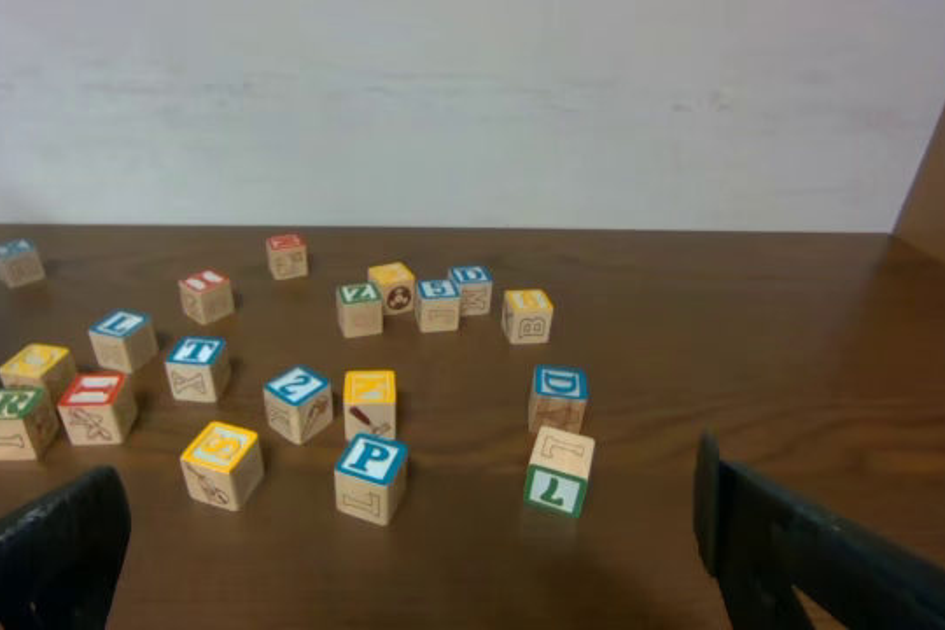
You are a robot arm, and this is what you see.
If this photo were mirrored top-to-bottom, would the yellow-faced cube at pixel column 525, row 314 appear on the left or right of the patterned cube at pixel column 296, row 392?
Right.
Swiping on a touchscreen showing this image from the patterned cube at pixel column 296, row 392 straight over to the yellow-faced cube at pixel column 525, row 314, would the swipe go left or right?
Right.
